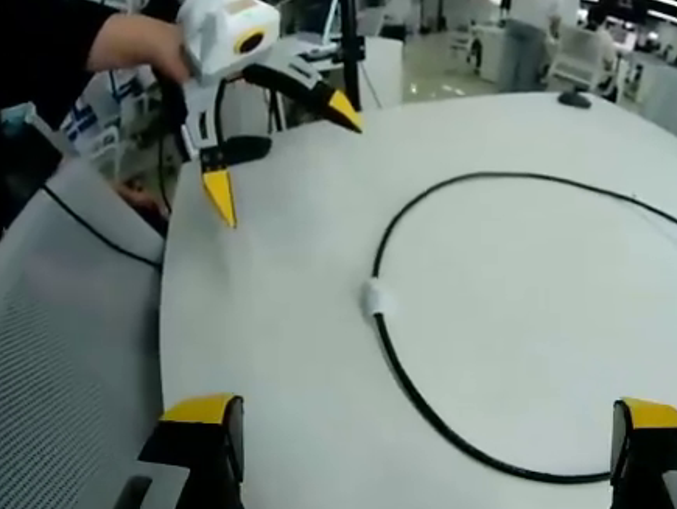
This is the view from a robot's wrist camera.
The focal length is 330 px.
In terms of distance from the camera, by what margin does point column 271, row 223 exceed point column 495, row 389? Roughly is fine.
19 cm

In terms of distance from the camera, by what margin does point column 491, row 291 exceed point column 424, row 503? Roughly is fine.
11 cm

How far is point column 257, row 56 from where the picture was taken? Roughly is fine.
25 cm

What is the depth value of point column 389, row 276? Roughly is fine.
29 cm

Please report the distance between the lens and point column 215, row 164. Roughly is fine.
25 cm

